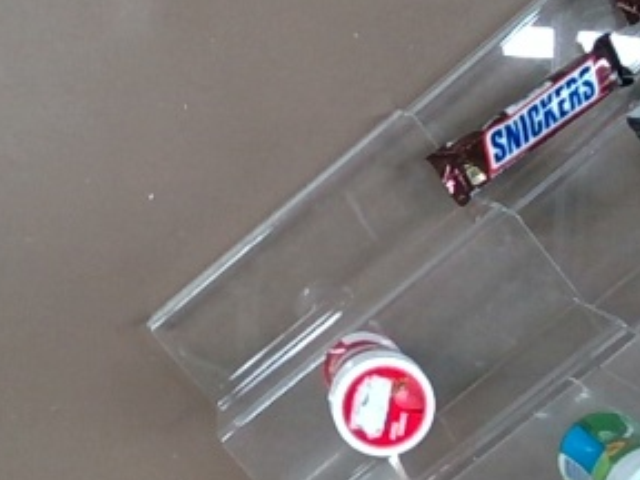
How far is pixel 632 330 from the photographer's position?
1.751 feet

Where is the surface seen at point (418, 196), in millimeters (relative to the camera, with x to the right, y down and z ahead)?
(66, -29, 608)

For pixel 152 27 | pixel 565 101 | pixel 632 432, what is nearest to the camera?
pixel 632 432

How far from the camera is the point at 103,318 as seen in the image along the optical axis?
23.81 inches

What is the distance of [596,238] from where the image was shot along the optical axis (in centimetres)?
61.4

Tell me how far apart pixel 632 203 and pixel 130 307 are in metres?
0.346

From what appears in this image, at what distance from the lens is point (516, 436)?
50.9cm

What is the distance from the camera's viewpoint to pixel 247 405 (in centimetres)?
59.6

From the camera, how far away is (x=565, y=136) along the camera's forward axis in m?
0.598

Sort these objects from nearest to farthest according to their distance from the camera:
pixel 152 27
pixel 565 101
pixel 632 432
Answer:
pixel 632 432
pixel 565 101
pixel 152 27

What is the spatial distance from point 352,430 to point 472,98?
27.7cm

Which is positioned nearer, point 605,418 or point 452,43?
point 605,418

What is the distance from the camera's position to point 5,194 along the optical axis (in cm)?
59.5

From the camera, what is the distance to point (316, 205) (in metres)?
0.603

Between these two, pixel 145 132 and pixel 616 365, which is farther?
pixel 145 132

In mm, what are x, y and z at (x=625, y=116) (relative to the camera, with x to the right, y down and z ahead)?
(194, -78, 590)

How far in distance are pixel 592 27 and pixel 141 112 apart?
11.85 inches

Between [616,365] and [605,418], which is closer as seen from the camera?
[605,418]

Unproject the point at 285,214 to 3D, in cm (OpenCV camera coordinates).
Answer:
(-2.4, -1.7, 60.2)

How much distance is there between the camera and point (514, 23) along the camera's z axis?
0.600m

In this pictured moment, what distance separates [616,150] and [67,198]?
369 millimetres

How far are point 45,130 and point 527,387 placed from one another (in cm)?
37.1

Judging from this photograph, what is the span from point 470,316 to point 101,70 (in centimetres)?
30.3
